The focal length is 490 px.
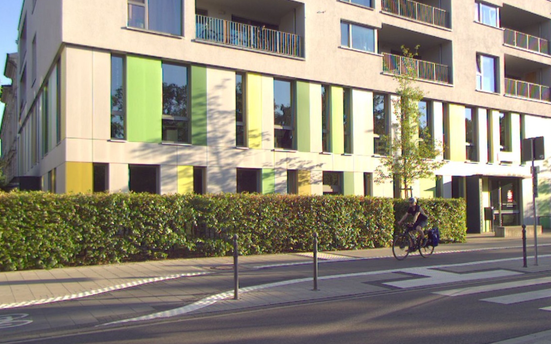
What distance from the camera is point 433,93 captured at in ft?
82.8

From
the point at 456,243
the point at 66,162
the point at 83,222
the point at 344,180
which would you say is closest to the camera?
the point at 83,222

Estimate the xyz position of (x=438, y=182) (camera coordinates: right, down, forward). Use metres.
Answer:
(8.49, 0.56, 25.53)

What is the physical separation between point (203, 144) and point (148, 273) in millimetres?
8717

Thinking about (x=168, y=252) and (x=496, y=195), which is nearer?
(x=168, y=252)

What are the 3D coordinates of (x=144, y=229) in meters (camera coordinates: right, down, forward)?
(-3.52, 1.50, 13.12)

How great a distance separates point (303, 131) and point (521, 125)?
16.0m

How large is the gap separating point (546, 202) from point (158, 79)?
986 inches

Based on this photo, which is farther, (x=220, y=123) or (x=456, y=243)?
(x=220, y=123)

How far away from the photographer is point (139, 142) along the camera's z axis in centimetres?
1734

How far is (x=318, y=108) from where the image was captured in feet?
70.7

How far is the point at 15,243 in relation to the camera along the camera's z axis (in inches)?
451

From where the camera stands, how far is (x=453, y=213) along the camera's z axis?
19.6 metres

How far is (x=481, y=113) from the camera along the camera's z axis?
2748 centimetres

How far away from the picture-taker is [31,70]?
82.7ft

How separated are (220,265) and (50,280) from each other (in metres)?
3.90

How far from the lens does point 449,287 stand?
895 cm

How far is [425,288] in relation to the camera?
8.82 m

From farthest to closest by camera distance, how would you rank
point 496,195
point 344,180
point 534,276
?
1. point 496,195
2. point 344,180
3. point 534,276

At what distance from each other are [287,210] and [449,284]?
22.1 ft

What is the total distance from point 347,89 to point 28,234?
602 inches

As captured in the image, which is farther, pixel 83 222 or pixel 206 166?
pixel 206 166

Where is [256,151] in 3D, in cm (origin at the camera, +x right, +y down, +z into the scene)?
(-76, -78, 1979)
